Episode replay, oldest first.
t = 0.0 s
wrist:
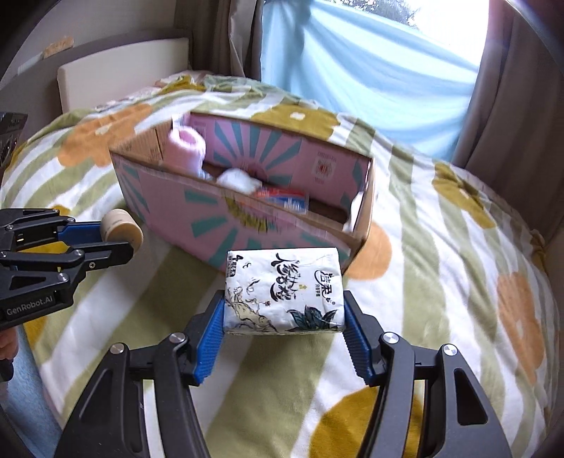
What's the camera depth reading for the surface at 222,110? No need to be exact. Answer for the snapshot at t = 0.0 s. 51 cm.
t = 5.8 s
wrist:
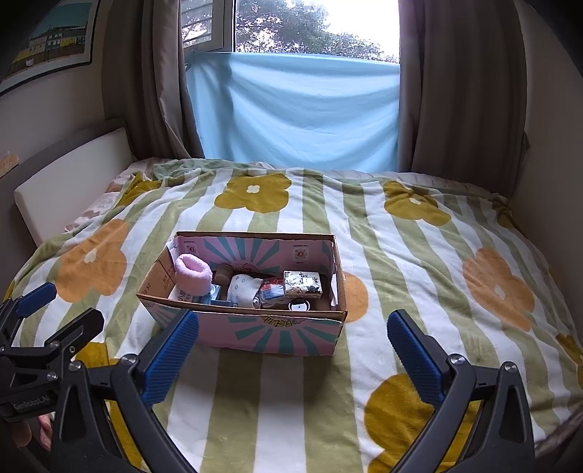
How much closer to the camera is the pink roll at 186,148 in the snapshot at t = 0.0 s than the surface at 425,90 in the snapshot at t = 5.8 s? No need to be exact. 40 cm.
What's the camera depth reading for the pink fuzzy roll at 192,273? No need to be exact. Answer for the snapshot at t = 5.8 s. 35 cm.
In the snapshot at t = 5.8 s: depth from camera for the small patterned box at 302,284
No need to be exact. 37 cm.
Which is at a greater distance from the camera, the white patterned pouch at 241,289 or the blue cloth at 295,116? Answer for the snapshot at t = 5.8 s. The blue cloth.
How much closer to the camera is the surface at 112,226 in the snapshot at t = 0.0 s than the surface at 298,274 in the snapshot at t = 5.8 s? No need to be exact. 26 cm.
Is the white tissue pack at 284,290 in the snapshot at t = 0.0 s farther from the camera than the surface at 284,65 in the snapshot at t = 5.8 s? No.
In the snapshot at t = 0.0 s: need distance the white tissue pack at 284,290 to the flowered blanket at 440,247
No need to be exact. 33 cm.
